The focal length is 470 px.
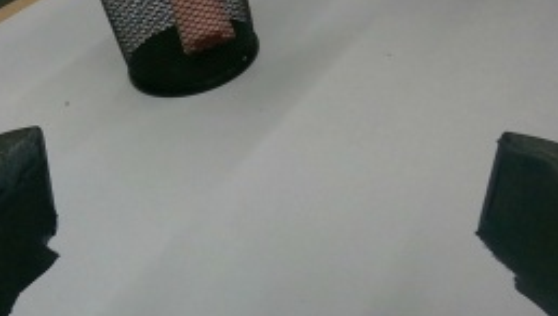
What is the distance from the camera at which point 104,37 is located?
1.141 feet

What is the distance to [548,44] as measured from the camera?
0.255 m

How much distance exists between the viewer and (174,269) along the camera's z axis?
178 mm

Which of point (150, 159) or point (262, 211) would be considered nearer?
point (262, 211)

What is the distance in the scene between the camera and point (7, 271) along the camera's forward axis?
0.245ft

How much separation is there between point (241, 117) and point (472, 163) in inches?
4.35

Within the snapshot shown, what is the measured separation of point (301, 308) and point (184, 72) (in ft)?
0.521

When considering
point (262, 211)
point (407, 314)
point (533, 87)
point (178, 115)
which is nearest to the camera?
point (407, 314)

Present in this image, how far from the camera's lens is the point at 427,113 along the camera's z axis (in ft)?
0.742

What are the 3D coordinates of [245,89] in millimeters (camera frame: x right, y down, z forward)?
(-19, -38, 264)

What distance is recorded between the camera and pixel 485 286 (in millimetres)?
157

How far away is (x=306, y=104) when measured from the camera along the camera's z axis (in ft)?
0.803

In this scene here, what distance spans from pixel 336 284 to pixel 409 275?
25 millimetres

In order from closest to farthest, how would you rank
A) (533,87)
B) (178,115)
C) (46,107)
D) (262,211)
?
(262,211) → (533,87) → (178,115) → (46,107)

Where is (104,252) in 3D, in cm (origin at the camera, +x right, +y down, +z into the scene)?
(-7.3, 3.9, 18.8)

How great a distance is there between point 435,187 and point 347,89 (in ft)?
0.262

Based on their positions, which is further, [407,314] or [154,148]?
[154,148]

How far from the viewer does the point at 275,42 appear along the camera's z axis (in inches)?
11.83

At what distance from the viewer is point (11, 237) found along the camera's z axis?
0.076m

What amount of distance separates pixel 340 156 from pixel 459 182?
0.162ft

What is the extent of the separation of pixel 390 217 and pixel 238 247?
59 mm

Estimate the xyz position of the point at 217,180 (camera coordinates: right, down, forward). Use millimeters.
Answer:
(-28, 10, 211)
